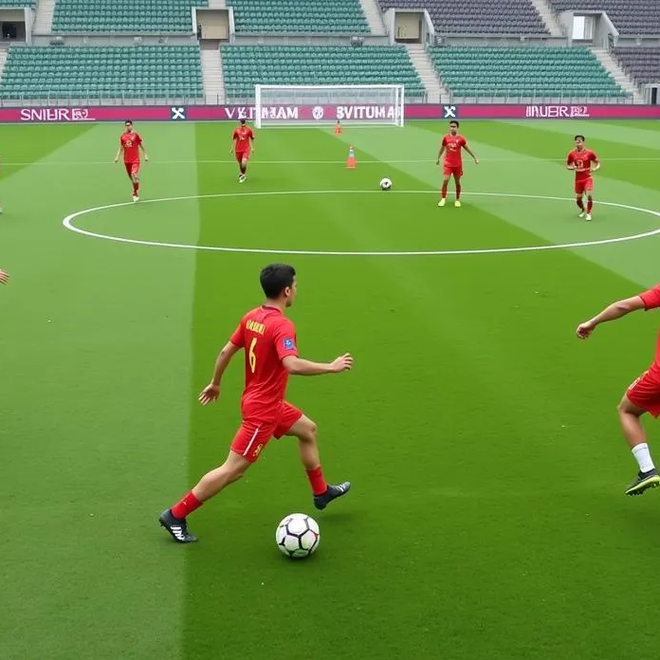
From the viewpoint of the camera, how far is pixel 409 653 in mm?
5830

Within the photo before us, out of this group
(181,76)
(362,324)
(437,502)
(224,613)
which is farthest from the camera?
(181,76)

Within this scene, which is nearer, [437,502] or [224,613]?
[224,613]

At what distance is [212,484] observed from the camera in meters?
6.97

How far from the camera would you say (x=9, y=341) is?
12149 millimetres

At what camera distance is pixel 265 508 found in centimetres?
777

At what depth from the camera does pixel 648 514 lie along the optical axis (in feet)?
25.2

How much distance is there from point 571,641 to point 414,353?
5.93m

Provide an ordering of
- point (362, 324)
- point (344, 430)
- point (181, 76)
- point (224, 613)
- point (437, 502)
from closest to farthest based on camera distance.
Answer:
point (224, 613) < point (437, 502) < point (344, 430) < point (362, 324) < point (181, 76)

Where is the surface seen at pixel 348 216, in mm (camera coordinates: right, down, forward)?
(425, -2611, 21937)

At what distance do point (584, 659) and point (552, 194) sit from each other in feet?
69.0

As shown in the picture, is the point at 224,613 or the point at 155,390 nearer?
the point at 224,613

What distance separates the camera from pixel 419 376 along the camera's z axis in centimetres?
1079

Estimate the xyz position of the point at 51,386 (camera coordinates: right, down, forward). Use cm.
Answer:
(-307, 62, 1049)

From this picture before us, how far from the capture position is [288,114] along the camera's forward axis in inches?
2178

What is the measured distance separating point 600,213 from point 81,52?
51.8 m

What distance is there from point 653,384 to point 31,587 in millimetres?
4854

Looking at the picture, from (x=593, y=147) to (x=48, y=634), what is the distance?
38195 millimetres

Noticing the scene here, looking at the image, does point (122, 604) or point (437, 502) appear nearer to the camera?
point (122, 604)

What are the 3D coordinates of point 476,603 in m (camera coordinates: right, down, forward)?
(0.95, 1.78, 6.36)

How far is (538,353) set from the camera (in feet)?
38.2

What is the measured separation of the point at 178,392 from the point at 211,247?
27.1ft

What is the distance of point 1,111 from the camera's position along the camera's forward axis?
56.8 meters
